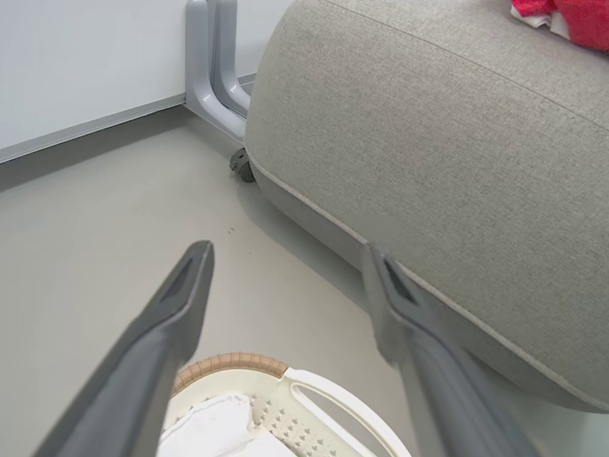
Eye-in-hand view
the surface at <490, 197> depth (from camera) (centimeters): 33.9
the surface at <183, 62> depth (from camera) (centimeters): 62.4
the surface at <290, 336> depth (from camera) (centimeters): 46.8
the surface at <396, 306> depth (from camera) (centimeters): 8.6
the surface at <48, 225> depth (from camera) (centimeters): 48.7
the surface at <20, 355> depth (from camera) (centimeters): 36.9
